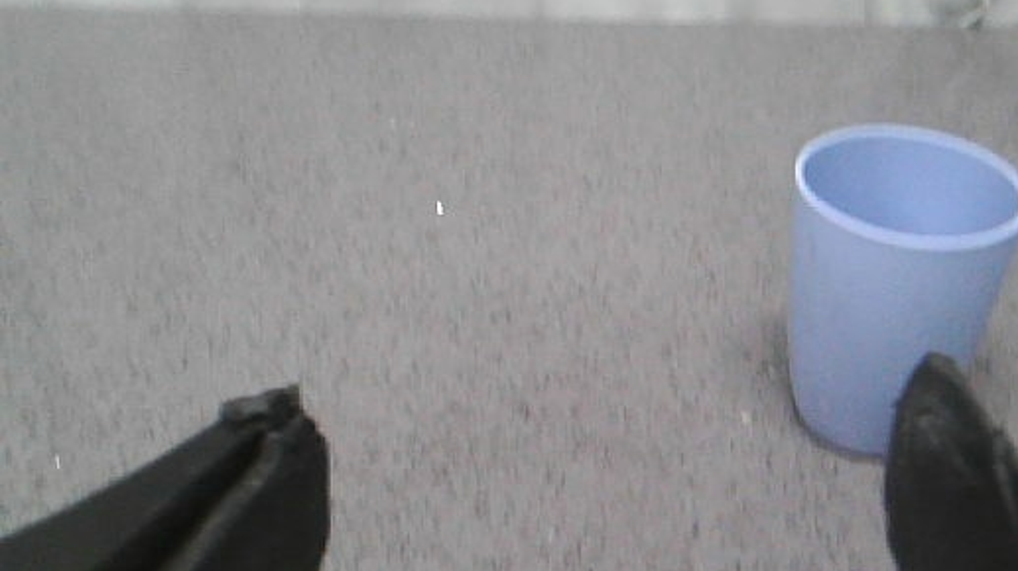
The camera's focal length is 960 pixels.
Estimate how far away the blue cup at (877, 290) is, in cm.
32.2
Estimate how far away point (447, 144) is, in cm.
57.9
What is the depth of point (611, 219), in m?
0.514
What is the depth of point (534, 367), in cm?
41.2
